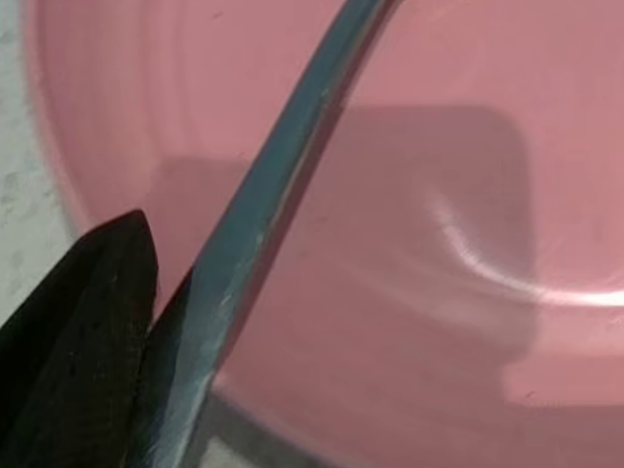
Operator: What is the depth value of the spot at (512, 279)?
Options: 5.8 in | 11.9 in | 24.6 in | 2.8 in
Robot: 5.8 in
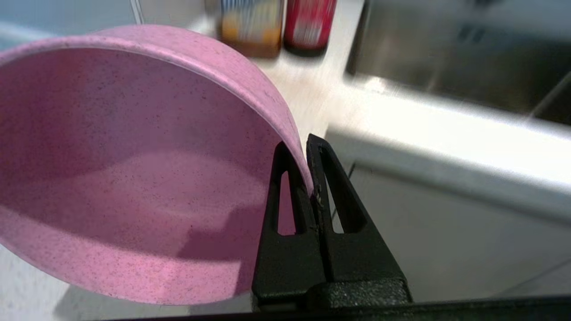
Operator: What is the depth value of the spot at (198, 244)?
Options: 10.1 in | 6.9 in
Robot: 6.9 in
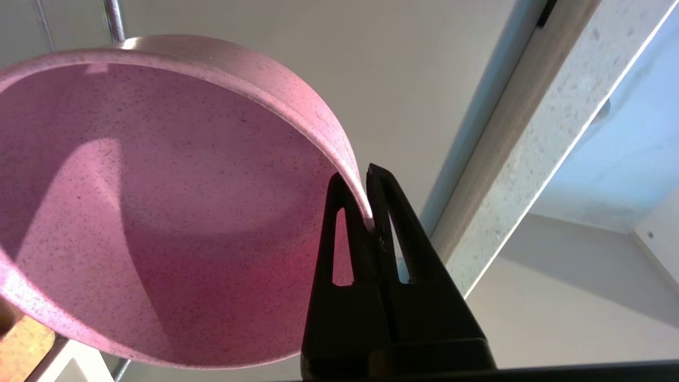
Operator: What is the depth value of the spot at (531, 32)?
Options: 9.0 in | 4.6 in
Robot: 9.0 in
